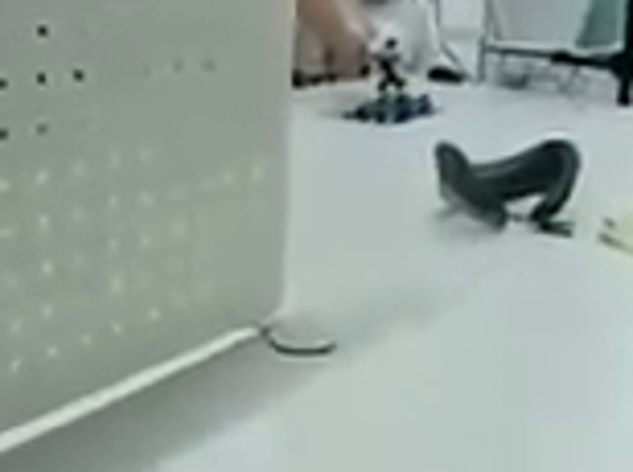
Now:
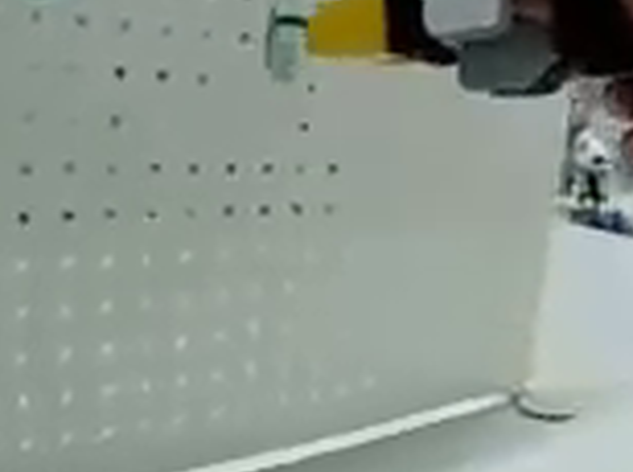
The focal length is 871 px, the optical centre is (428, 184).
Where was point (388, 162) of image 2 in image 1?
[82, 68]
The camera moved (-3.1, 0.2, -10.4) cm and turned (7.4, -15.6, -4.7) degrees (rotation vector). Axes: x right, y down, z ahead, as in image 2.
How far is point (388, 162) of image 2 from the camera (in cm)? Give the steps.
Same point in image 1: (82, 68)
Lens distortion: too large to triangulate
Depth ≈ 59.1 cm
